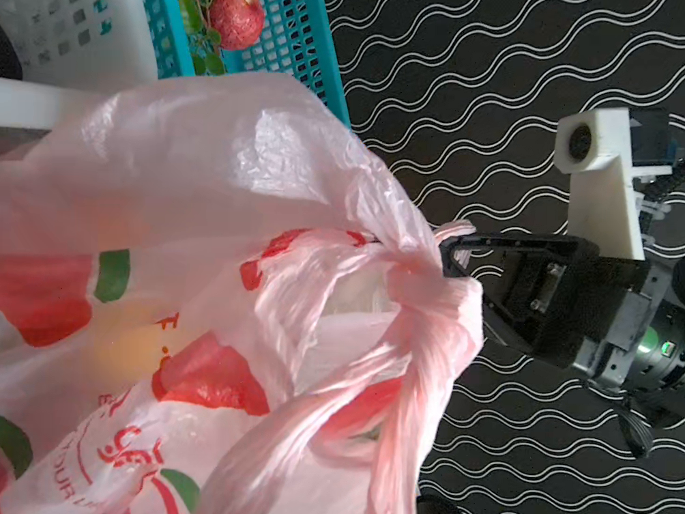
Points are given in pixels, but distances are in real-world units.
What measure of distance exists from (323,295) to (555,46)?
578 millimetres

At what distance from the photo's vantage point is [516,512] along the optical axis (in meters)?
0.752

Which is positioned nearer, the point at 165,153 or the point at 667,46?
the point at 165,153

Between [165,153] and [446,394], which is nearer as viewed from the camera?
[446,394]

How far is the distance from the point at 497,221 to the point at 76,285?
1.946ft

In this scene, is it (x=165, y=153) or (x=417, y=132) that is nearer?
(x=165, y=153)

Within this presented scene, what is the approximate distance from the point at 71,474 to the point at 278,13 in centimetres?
47.0

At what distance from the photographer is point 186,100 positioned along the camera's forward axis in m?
0.158

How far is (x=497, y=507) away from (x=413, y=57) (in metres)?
0.649

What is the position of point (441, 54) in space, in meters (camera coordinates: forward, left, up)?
(0.652, -0.121, 0.246)

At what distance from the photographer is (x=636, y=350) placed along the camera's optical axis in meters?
0.290

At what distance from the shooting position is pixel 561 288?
0.931 feet

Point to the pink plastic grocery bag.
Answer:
(114, 329)

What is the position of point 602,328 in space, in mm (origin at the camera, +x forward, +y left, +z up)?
(263, -130, -36)

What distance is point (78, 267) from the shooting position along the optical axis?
16.0 cm

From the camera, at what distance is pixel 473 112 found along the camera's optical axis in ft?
2.137

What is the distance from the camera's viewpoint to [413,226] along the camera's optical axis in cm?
15.6

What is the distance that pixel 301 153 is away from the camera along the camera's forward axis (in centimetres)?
15.8
